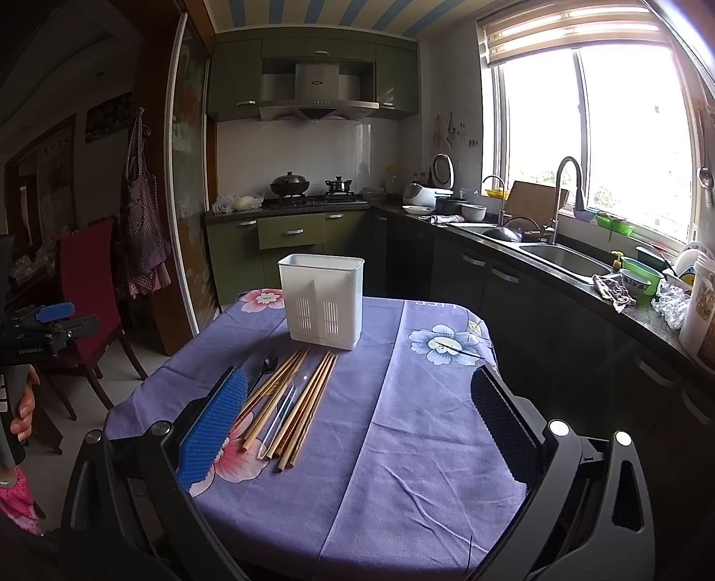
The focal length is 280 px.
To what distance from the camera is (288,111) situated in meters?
1.850

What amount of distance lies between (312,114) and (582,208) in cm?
209.8

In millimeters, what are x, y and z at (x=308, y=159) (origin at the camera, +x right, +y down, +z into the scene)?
(-435, -1249, 2308)

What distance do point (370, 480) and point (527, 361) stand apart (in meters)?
0.781

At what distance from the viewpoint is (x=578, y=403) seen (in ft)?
1.866

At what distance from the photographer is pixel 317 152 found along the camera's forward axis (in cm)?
230.5

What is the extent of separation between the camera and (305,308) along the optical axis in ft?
1.624

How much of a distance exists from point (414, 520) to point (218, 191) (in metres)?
2.651

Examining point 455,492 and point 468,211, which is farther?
point 468,211

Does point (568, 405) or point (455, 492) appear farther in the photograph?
point (568, 405)

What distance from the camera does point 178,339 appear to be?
1.524m

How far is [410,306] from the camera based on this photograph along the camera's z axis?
2.225ft

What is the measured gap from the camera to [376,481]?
267mm

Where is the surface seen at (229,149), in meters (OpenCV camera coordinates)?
(-1.136, -1.320, 2.063)

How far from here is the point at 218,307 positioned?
211.9 cm

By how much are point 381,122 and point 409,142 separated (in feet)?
1.244

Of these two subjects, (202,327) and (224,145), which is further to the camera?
(224,145)

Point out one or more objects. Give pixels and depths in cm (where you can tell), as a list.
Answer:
- clear straw [283, 413]
- purple floral cloth [402, 402]: 38.7 cm
- black spoon [264, 368]: 45.3 cm
